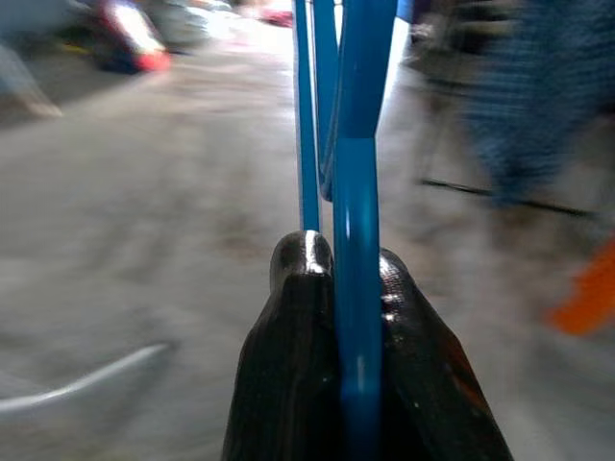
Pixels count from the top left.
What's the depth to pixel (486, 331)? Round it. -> 90 cm.
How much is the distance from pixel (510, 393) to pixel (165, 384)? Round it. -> 72 cm.
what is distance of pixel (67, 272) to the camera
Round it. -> 90 cm.
